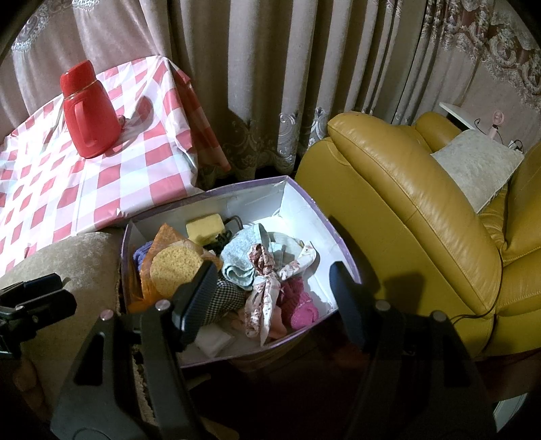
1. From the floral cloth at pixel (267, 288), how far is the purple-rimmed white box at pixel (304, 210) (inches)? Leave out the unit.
6.4
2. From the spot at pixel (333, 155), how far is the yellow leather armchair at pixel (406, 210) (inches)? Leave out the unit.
9.5
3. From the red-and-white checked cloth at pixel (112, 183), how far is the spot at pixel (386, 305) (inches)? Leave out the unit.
16.6
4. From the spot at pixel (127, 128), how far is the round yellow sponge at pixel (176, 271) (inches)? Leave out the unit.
17.4
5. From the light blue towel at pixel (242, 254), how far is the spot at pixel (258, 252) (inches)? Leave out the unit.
1.3
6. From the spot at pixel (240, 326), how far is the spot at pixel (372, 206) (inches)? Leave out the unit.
15.0
